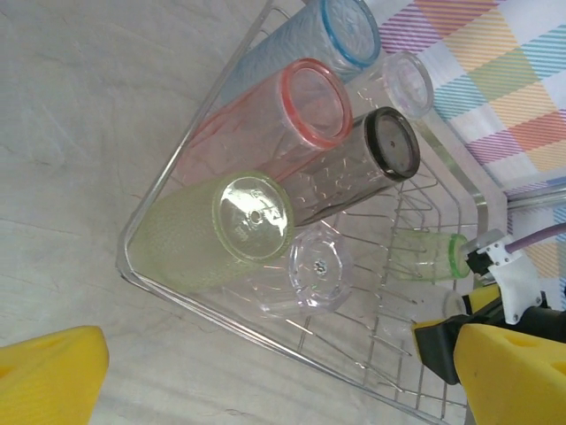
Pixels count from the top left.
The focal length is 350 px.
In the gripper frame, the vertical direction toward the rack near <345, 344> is down.
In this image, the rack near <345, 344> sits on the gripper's right.
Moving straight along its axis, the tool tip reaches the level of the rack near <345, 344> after 24.1cm.
